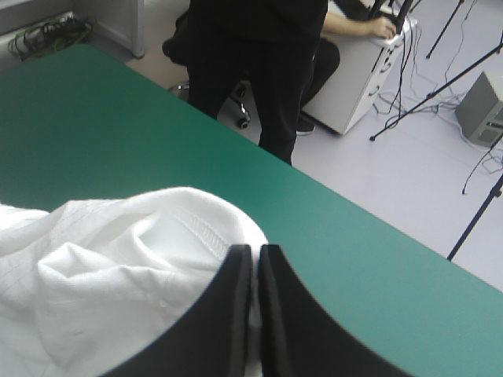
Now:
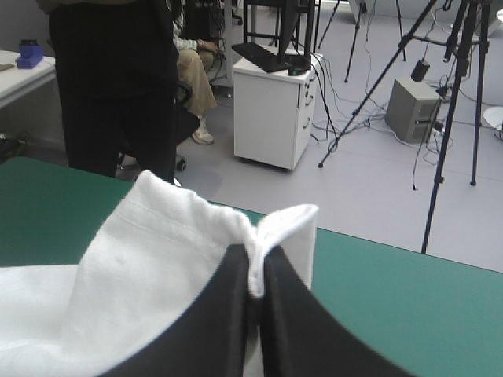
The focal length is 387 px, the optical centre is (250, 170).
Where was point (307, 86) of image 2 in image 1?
[390, 51]
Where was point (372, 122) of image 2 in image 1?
[441, 109]
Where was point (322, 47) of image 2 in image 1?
[415, 11]
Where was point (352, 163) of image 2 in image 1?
[406, 147]
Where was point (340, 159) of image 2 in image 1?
[395, 139]
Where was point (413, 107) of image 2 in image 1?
[491, 108]
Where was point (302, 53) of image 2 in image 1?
[396, 13]
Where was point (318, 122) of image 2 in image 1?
[385, 93]
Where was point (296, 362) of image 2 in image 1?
on the gripper
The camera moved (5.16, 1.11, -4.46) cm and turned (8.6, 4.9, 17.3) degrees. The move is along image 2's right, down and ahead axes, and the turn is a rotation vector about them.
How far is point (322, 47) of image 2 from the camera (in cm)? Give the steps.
In image 1: (415, 11)
Lens distortion: small
Corrected for the turn = (415, 11) rotated by (-8.6, -4.9, -17.3) degrees = (328, 45)
Shift in x = 328 - 322 = 6 px, too small to triangulate
Estimated depth ≈ 380.5 cm
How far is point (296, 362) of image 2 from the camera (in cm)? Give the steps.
In image 1: it moves with the camera, so can't triangulate
Estimated depth ≈ 6.3 cm
